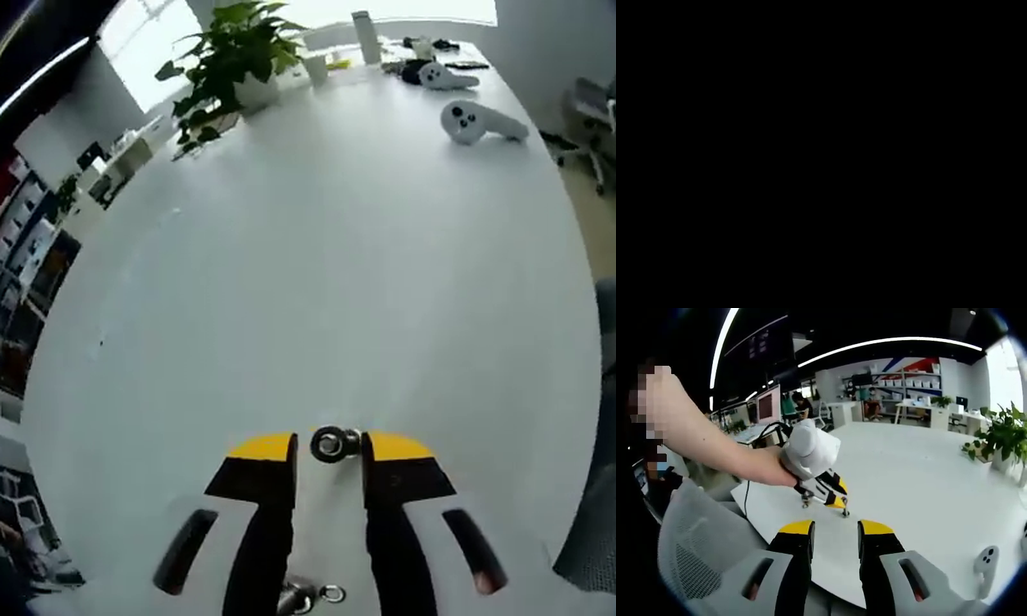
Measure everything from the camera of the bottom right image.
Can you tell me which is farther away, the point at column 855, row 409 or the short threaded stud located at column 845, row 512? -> Farther: the point at column 855, row 409
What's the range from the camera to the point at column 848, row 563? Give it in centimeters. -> The camera is 21.6 centimeters from the point at column 848, row 563.
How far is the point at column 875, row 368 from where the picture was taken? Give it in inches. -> Looks like 165.1 inches.
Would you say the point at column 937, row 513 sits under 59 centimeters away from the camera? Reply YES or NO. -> YES
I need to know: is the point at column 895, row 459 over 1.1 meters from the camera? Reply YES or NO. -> NO
